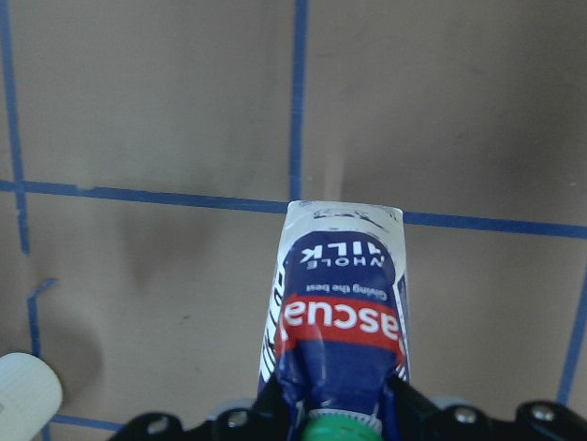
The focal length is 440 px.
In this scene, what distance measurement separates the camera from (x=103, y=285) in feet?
1.295

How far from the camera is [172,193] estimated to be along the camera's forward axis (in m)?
0.365

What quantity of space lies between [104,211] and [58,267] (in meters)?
0.074

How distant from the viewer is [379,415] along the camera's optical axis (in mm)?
126

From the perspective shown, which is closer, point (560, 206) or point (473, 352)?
point (560, 206)

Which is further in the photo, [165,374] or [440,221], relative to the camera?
[165,374]

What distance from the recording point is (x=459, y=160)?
32.9cm

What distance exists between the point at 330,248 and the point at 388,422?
65 mm

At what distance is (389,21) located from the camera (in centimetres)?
31.2

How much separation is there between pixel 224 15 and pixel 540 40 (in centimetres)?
22.8

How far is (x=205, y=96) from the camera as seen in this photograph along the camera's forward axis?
0.342 meters

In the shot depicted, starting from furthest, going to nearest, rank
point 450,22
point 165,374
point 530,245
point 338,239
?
point 165,374 → point 530,245 → point 450,22 → point 338,239

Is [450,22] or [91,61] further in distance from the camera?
[91,61]

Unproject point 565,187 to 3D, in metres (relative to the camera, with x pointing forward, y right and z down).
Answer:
(0.324, 0.204, -0.025)

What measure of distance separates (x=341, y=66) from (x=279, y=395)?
261 mm

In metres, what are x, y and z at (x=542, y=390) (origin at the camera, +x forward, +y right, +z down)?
(0.363, 0.209, 0.143)

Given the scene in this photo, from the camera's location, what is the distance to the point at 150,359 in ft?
1.335

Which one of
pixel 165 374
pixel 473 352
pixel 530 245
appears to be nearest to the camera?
pixel 530 245

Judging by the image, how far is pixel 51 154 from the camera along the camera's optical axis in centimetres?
37.1

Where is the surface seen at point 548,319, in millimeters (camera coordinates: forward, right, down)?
(348, 205, 80)

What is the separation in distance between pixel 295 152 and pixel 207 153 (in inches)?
2.82

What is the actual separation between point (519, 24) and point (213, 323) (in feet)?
1.099

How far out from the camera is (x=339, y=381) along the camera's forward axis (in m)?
0.128
